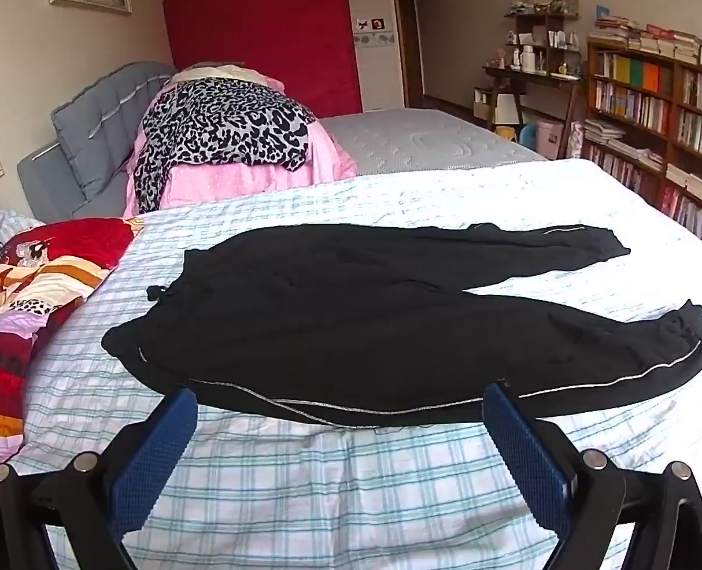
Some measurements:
> Figure out whether point (x=614, y=230) or point (x=128, y=421) is nearer the camera. Reply in plain English.
Between point (x=128, y=421) and point (x=614, y=230), the one that comes first in depth is point (x=128, y=421).
> From where this photo was taken, how far away is point (x=352, y=414)? Reply in plain English.
The depth at point (x=352, y=414) is 0.338 meters.
> Find the distance between point (x=193, y=22) and the camera. Reply in plain English.
Point (x=193, y=22) has a depth from the camera of 2.496 meters.
> Tell me how far into the scene point (x=284, y=237) sits, measured from the camera. Reply in plain English.
The camera sees point (x=284, y=237) at a depth of 0.604 meters.
> What's the depth of point (x=624, y=322) in this frame? Reply in plain English.
Looking through the camera, point (x=624, y=322) is about 0.382 meters away.
